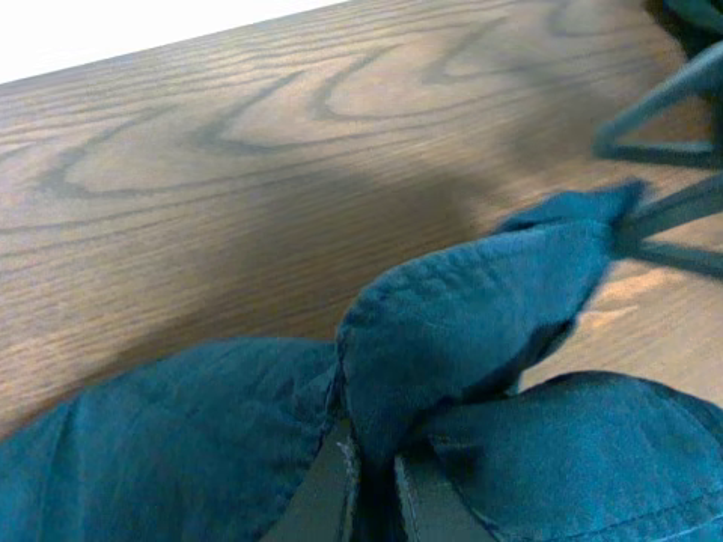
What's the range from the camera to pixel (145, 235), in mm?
It's 347 mm away.
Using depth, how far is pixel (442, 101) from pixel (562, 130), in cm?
Roughly 10.6 cm in a straight line.
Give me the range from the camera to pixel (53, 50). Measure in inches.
Maybe 14.7 in.
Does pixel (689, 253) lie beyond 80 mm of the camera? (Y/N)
Y
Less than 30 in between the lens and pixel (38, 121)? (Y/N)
Y
